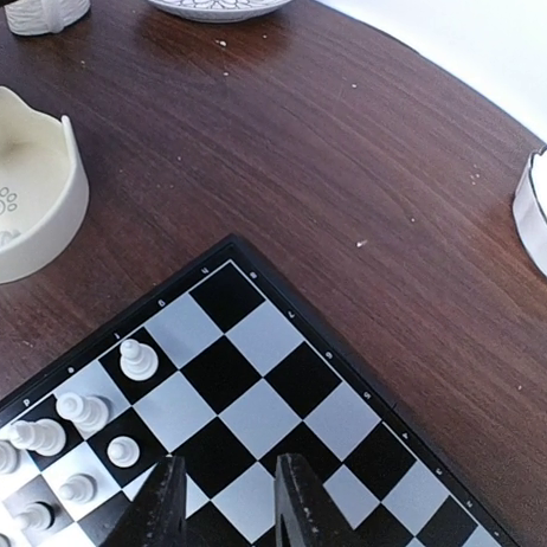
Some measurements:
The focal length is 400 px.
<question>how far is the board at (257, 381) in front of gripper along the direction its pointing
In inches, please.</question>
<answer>approx. 3.9 inches</answer>
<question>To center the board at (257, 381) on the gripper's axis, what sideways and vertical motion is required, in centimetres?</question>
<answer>right 1.5 centimetres, then down 5.4 centimetres</answer>
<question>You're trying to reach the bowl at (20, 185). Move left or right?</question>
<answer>left</answer>
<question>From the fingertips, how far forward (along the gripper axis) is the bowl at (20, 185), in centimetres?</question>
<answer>approx. 20.1 centimetres</answer>
